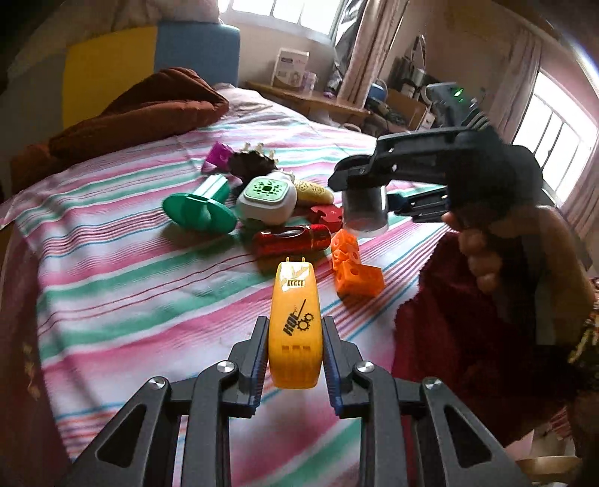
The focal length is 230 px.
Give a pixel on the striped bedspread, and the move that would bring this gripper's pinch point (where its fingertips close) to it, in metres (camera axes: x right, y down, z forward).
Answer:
(124, 270), offset (-0.144, -0.027, 0.026)

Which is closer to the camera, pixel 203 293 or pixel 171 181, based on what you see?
pixel 203 293

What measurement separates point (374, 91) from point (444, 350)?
2.02 meters

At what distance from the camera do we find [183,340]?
0.446 feet

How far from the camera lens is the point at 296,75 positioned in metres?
0.91

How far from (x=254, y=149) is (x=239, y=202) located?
87 millimetres

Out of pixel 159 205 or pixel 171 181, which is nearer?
pixel 159 205

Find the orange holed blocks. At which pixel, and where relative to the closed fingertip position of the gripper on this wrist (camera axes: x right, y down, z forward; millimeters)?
(354,268), offset (53, -29, 69)

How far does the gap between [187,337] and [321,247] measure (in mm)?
145

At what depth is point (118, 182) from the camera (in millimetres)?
230

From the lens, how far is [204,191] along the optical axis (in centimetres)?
20.2

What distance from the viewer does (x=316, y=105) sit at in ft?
2.81

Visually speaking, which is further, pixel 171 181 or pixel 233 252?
pixel 171 181

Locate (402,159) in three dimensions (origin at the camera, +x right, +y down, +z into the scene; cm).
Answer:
(7.1, -6.8, 13.0)

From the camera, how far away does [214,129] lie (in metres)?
0.40

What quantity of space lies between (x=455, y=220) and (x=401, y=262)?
0.389 ft

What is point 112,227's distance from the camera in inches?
7.12

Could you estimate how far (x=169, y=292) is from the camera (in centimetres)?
15.8

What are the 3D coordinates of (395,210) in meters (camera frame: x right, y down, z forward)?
(0.100, -0.051, 0.212)
